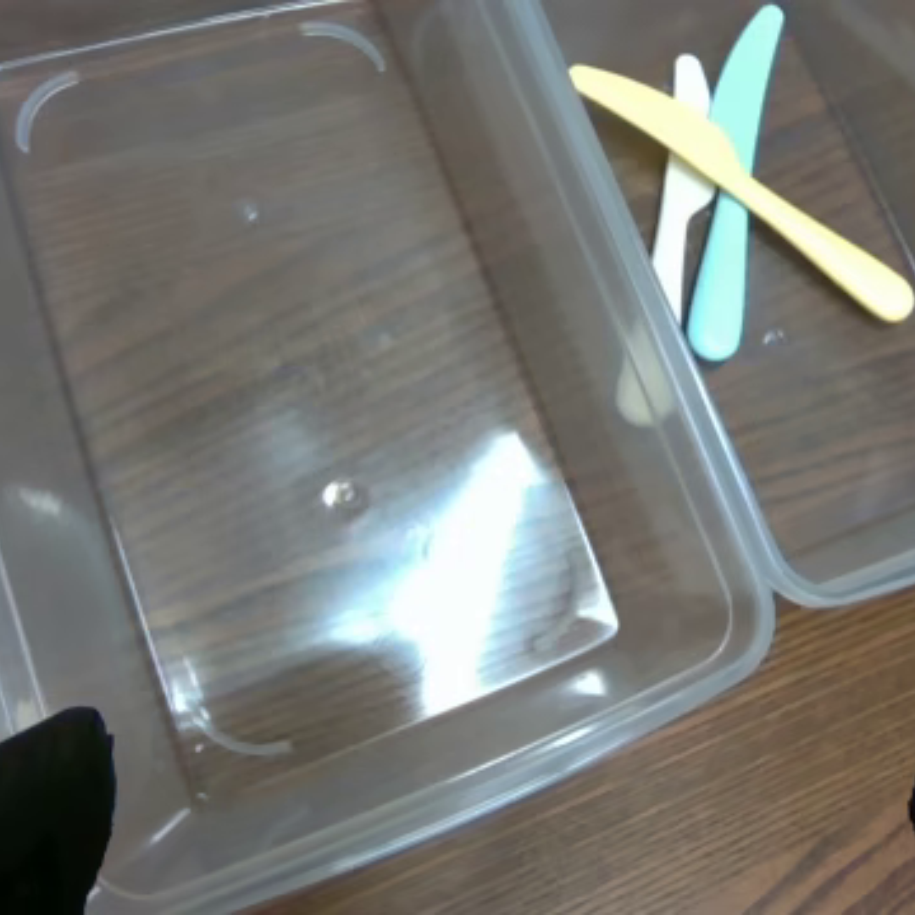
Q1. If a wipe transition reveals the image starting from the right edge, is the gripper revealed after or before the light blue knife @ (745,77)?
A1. after

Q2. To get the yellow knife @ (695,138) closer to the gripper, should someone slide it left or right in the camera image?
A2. left

